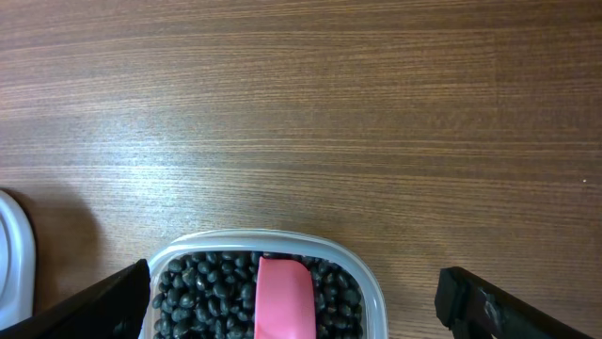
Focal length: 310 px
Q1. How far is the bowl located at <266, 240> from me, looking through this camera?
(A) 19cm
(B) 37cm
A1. A

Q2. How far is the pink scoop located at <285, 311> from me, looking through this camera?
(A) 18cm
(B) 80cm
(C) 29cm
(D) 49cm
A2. A

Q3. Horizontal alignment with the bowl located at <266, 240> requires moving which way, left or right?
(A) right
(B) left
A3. B

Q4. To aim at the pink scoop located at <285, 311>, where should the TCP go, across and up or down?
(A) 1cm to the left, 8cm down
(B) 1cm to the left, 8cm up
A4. A

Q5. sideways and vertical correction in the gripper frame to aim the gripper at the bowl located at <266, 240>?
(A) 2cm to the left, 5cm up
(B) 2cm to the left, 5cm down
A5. B

